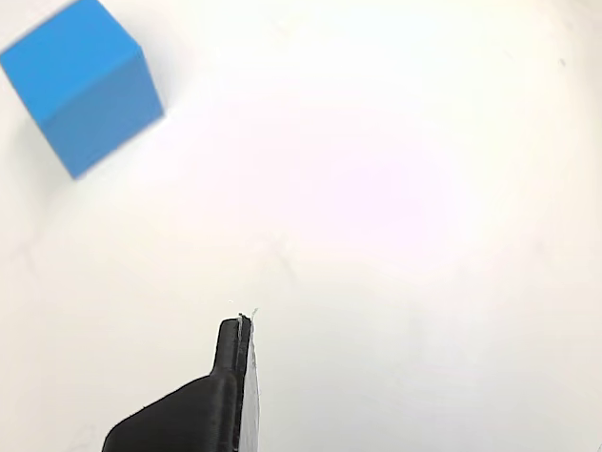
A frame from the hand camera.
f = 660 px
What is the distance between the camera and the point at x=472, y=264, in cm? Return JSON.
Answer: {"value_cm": 25.5}
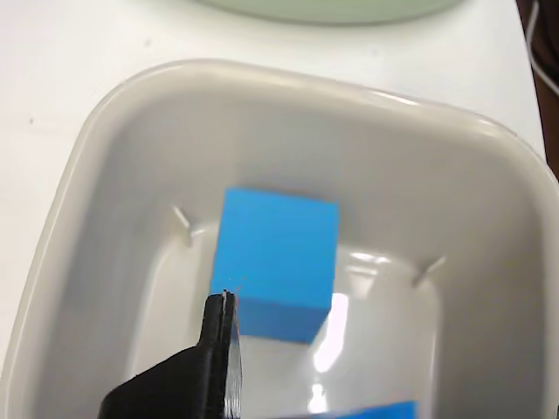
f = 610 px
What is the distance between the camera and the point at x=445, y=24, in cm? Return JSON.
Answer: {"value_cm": 41.3}
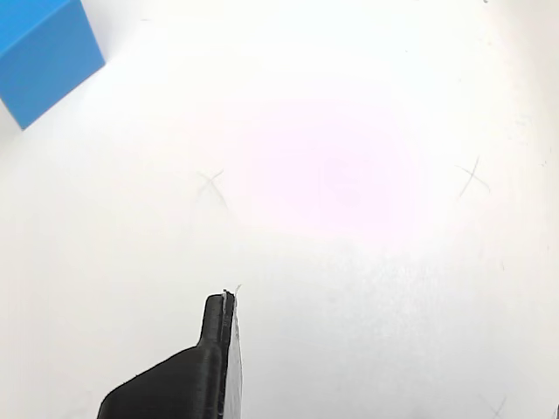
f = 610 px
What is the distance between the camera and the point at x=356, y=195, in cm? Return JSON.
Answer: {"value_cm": 24.0}
